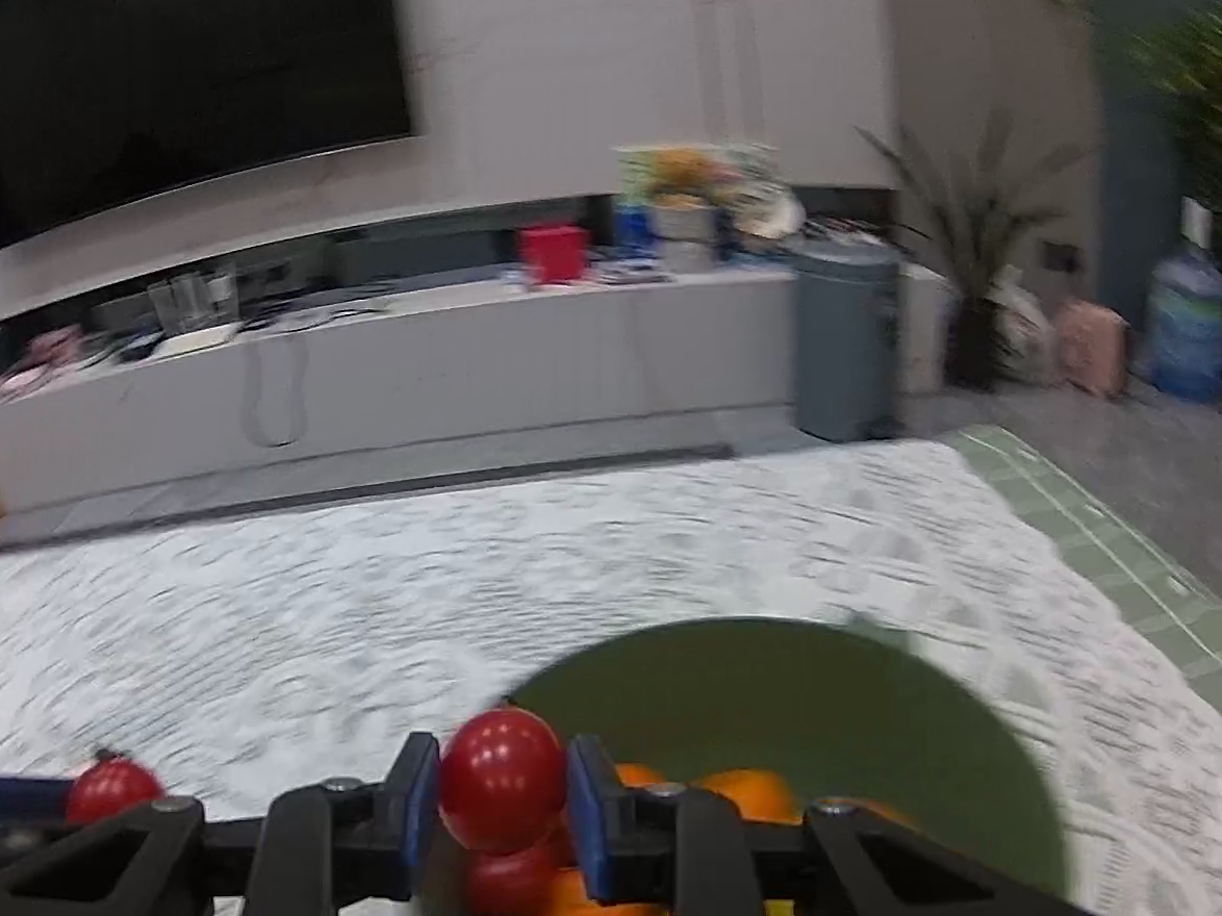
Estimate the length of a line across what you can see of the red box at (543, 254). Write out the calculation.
Actual span ≈ 15.3 cm
Opposite edges: (520, 254), (586, 254)
Span in pixels = 586 - 520 = 66 px
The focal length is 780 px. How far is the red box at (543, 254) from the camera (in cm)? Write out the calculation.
Depth = focal length * actual span / span in pixels = 780 * 15.3 / 66 = 180.8 cm
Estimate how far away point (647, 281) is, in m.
1.659
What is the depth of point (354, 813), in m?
0.100
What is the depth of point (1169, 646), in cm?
32.7
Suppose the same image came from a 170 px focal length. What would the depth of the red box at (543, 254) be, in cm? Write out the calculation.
Depth = focal length * actual span / span in pixels = 170 * 15.3 / 66 = 39.4 cm
